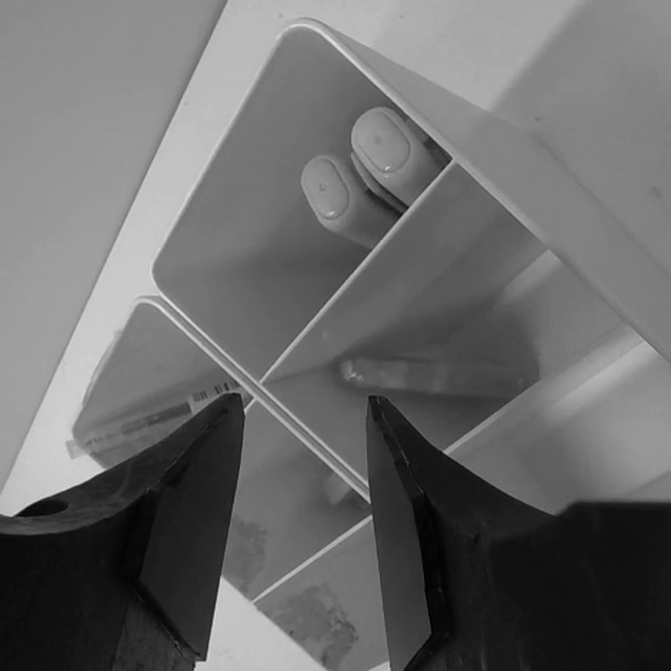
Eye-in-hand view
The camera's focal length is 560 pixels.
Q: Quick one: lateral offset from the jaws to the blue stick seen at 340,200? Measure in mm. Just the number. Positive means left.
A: -10
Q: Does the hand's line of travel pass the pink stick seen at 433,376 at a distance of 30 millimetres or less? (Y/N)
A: N
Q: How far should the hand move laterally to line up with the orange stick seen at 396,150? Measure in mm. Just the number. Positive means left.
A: -23
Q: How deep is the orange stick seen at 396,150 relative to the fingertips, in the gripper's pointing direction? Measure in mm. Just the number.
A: 43
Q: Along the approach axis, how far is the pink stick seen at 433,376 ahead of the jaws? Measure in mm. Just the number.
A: 39
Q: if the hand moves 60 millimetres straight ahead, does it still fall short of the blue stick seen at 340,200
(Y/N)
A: N
